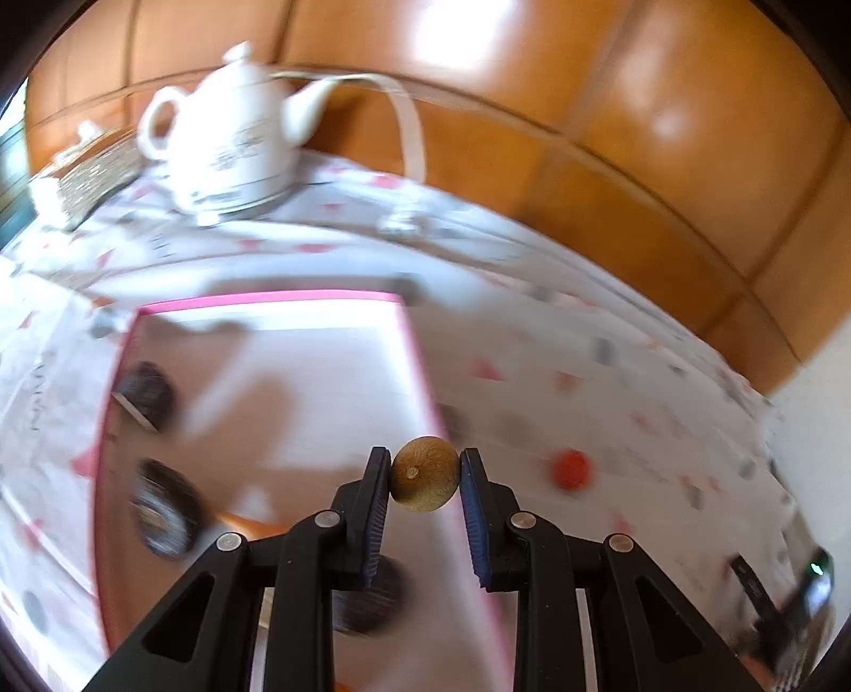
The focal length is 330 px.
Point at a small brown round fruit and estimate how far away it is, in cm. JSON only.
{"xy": [424, 474], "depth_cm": 10.6}
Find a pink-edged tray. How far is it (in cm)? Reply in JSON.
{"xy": [355, 386], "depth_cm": 20.3}
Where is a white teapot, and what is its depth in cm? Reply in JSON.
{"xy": [234, 139], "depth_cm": 20.8}
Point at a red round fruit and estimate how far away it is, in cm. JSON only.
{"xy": [572, 470], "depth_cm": 20.1}
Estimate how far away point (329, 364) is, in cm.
20.7
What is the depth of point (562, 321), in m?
0.305
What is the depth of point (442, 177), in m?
0.358
